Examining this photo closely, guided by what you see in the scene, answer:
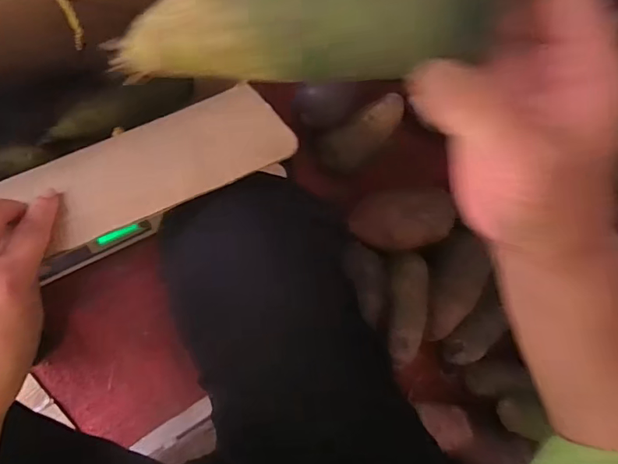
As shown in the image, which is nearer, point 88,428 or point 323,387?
point 323,387

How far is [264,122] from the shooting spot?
12.93 inches

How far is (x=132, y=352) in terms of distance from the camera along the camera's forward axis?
68.1cm

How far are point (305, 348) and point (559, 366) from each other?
17.7cm

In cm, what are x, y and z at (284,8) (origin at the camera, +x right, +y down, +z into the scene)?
(-1.1, -8.7, 18.4)

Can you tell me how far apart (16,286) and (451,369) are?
0.704 metres

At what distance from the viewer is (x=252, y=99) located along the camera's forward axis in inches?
13.68

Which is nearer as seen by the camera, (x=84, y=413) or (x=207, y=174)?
(x=207, y=174)

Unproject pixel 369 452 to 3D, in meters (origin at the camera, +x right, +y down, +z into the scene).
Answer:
(0.042, 0.173, 0.414)

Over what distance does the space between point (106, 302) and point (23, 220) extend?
0.432 m

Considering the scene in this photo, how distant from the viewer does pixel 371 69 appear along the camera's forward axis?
0.628ft

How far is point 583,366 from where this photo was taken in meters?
0.293

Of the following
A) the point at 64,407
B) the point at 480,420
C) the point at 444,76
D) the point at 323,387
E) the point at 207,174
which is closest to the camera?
the point at 444,76

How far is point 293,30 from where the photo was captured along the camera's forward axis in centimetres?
18.8

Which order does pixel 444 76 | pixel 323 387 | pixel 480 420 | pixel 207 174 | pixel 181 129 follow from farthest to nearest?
1. pixel 480 420
2. pixel 323 387
3. pixel 181 129
4. pixel 207 174
5. pixel 444 76

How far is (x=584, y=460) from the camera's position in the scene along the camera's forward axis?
0.299 m

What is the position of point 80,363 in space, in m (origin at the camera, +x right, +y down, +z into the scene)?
(-0.333, 0.190, 0.665)

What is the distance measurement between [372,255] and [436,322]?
0.468 feet

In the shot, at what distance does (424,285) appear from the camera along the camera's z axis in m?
0.749

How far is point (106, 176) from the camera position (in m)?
0.309

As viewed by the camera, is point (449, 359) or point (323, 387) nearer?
point (323, 387)

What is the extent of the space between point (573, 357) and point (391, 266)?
451mm

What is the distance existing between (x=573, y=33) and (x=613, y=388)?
18.7 cm
